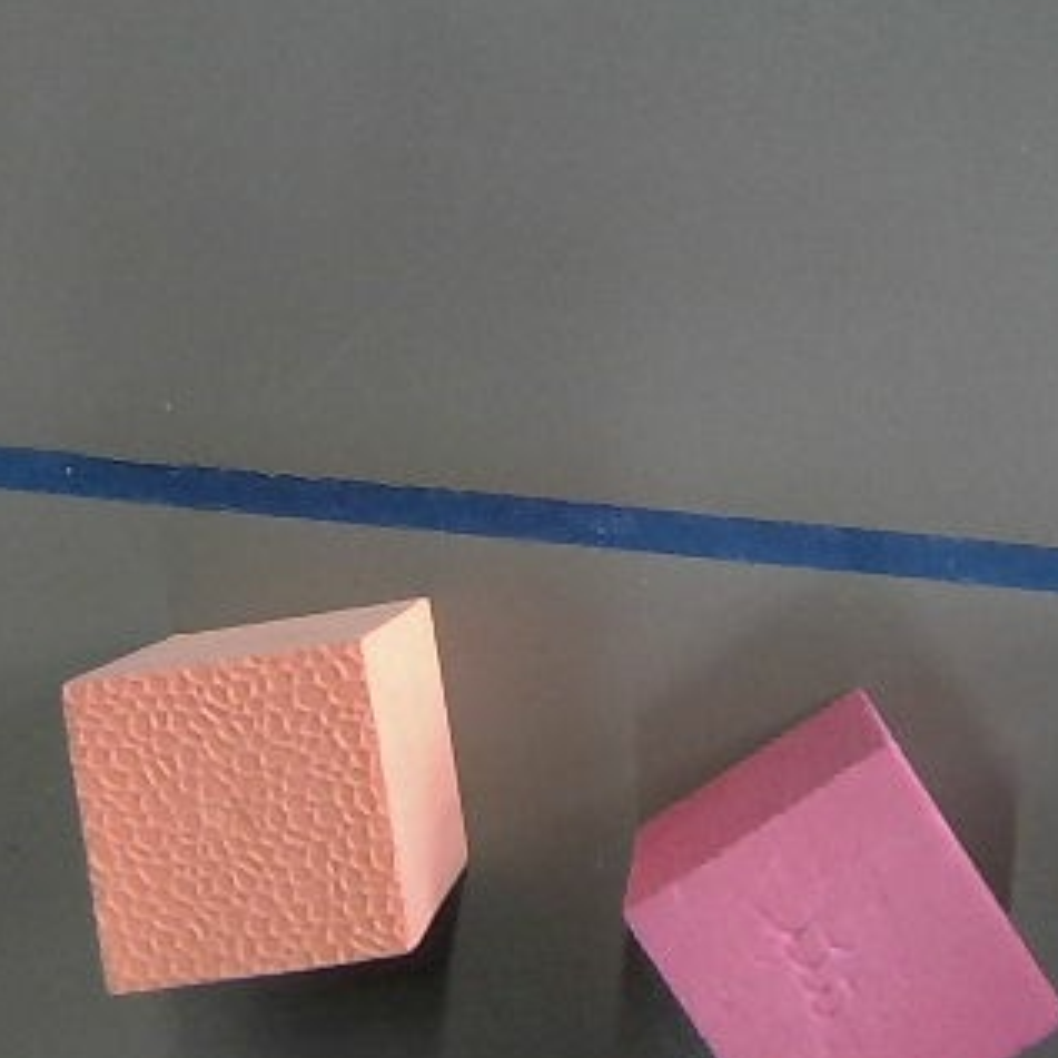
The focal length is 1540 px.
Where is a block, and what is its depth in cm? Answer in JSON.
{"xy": [809, 906], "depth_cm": 28.8}
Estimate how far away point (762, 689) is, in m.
0.34
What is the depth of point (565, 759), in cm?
34.8
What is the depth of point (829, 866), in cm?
28.7
